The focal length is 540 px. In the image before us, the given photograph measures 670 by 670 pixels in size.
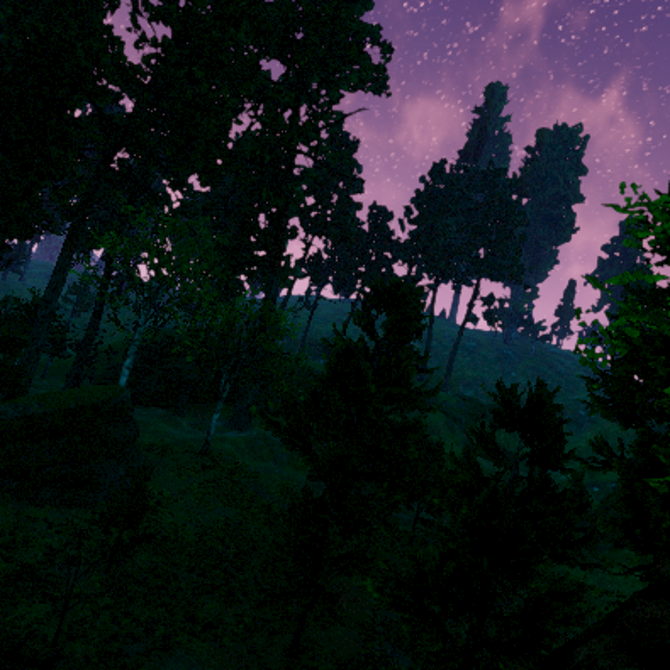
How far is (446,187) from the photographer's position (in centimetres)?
7160

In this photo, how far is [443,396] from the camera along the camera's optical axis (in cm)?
6986

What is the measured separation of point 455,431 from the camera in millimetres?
64355

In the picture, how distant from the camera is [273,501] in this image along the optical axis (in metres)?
31.7

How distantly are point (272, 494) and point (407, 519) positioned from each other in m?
12.3

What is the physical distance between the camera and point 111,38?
1745 inches

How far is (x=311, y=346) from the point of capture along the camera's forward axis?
8020cm

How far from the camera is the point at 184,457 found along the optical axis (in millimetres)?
33394

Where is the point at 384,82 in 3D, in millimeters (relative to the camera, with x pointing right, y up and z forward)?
(5100, 25695, 53634)

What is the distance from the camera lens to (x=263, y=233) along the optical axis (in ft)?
180

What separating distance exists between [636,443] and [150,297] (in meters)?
37.0

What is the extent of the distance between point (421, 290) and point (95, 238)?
2835cm

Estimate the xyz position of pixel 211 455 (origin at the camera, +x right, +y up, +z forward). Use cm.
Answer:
(-745, -743, 3568)

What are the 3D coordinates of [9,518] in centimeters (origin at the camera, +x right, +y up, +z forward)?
(-1233, -700, 2336)

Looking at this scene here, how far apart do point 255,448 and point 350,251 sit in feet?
118

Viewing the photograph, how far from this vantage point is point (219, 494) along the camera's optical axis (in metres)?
29.9

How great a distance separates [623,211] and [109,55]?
41.6 meters
